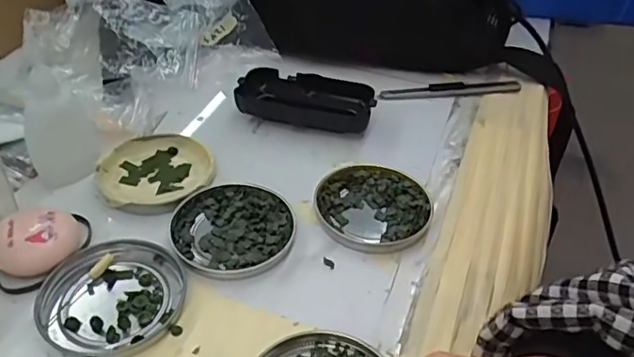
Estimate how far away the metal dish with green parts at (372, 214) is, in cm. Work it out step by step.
Edges: (314, 208), (432, 208)
Actual span ≈ 8.1 cm
Span in the image = 432 − 314 = 118 px
Focal length ≈ 570 px
Distance = focal length × actual span / span in the image = 570 × 8.1 / 118 = 39.1 cm
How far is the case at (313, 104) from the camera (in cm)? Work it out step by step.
Edges: (234, 88), (370, 112)
Actual span ≈ 11.5 cm
Span in the image = √((370 − 234)² + (112 − 88)²) = 138 px
Distance = focal length × actual span / span in the image = 570 × 11.5 / 138 = 47.5 cm
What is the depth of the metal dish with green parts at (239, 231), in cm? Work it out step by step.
Edges: (169, 231), (295, 231)
Actual span ≈ 8.2 cm
Span in the image = 295 − 169 = 126 px
Distance = focal length × actual span / span in the image = 570 × 8.2 / 126 = 37.1 cm
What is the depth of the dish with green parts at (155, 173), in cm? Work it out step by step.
Edges: (96, 183), (215, 166)
Actual span ≈ 8.7 cm
Span in the image = √((215 − 96)² + (183 − 166)²) = 120 px
Distance = focal length × actual span / span in the image = 570 × 8.7 / 120 = 41.3 cm
